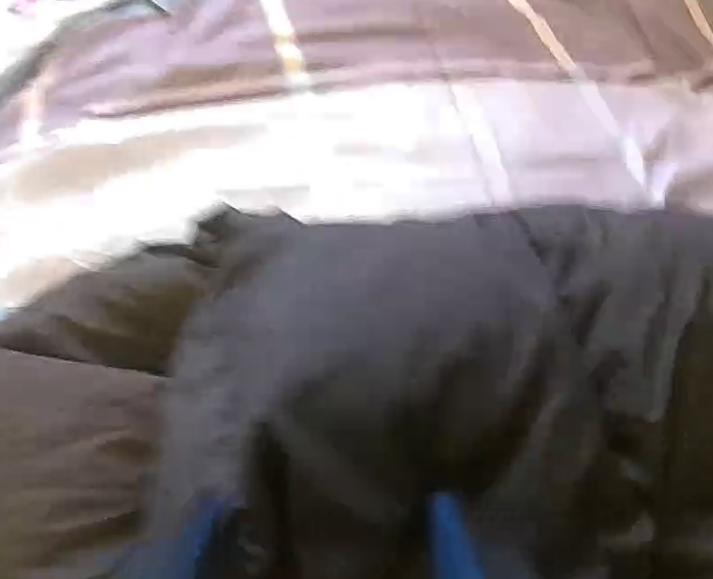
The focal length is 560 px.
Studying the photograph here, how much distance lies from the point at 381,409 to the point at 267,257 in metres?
0.067

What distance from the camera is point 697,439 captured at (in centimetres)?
11.5

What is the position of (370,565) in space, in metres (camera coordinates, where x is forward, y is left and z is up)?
(0.114, -0.004, -0.062)

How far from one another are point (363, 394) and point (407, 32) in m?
0.347

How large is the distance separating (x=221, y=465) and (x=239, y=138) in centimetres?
25.5

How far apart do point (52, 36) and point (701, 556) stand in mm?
568

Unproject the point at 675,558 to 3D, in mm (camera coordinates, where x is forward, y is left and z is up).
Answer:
(111, -83, -65)

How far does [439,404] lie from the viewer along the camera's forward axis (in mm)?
122

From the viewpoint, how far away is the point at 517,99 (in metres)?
0.353

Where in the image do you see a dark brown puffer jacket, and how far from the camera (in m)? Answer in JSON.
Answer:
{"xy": [504, 348], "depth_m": 0.126}

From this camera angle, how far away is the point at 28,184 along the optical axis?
32.9cm

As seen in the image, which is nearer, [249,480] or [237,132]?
[249,480]

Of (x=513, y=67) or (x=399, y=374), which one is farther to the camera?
(x=513, y=67)

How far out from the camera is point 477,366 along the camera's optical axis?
0.124m

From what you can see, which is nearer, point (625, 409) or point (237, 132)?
point (625, 409)

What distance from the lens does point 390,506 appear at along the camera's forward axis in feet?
0.384

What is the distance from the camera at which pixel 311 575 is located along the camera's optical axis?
11.4cm

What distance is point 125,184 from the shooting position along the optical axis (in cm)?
32.0
